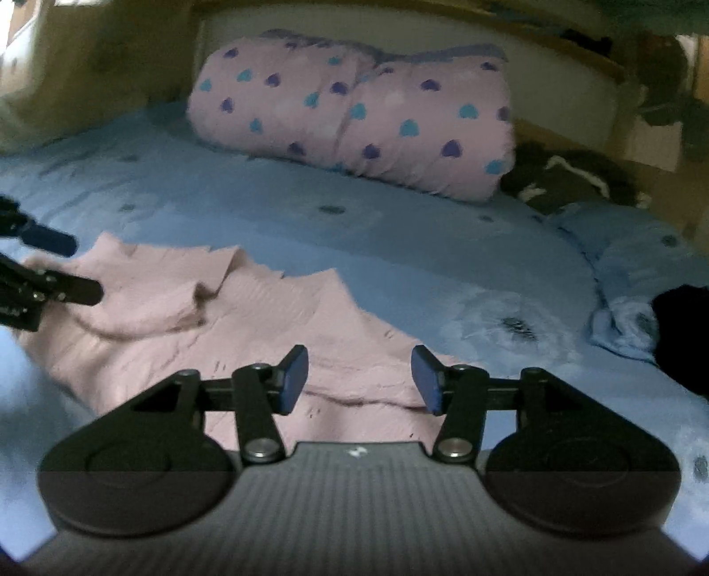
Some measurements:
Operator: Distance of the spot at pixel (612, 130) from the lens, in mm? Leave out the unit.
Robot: 934
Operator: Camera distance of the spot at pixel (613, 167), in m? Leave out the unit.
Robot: 0.84
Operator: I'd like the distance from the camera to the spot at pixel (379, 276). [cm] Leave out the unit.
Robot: 39
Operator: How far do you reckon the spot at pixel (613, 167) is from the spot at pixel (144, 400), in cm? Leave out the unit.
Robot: 128
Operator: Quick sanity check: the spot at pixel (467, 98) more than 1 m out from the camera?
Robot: Nope
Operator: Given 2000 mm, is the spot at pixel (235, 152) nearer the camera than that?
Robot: Yep
